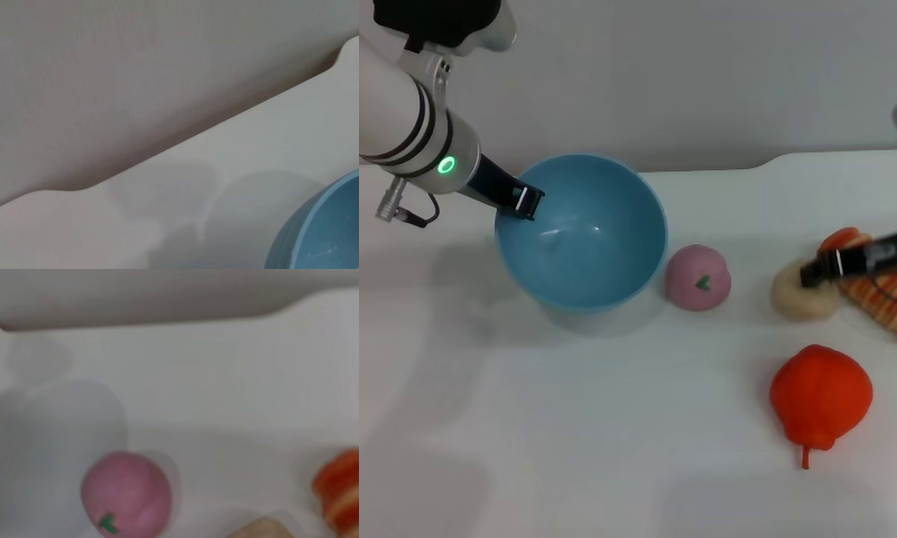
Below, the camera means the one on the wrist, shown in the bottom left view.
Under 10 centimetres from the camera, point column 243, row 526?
No
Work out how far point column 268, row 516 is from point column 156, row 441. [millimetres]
108
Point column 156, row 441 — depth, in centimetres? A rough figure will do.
29
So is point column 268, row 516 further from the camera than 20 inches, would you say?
No
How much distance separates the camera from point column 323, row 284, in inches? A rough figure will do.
11
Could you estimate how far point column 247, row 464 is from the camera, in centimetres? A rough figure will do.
26
